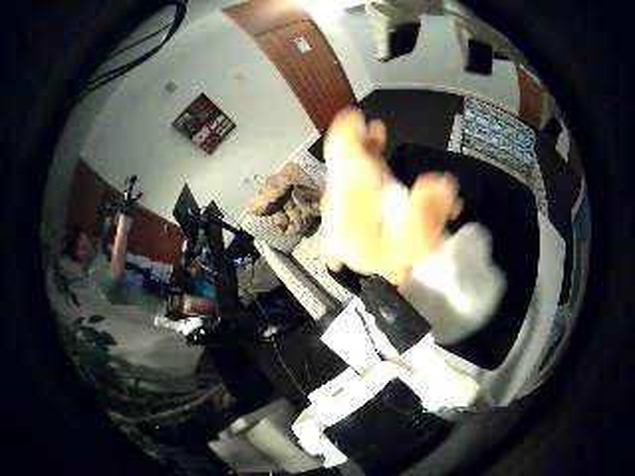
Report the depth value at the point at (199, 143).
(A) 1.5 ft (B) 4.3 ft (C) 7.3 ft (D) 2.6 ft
B
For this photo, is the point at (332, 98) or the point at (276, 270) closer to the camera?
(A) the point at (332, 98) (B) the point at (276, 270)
B
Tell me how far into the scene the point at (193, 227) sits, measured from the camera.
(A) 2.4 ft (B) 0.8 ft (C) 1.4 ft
A
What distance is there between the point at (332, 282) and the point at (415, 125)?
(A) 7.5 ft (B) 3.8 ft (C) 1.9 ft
A
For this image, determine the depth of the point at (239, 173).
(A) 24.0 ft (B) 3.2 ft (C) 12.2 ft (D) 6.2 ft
D
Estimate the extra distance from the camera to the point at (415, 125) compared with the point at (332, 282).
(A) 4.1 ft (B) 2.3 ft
B
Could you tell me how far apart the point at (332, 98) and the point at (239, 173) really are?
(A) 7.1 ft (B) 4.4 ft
A
